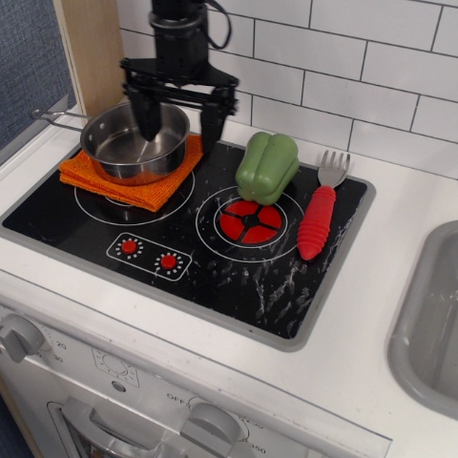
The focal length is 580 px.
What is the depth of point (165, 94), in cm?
47.9
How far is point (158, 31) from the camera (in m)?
0.42
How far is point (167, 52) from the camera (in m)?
0.44
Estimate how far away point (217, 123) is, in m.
0.47
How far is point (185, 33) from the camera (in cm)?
42.5
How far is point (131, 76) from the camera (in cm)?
48.4
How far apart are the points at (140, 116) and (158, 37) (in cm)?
7.6
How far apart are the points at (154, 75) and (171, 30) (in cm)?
5.1
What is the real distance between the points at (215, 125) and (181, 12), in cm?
9.2
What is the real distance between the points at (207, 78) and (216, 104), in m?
0.02
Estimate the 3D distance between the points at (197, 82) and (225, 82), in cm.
2.2
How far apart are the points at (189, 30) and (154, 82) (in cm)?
7.6
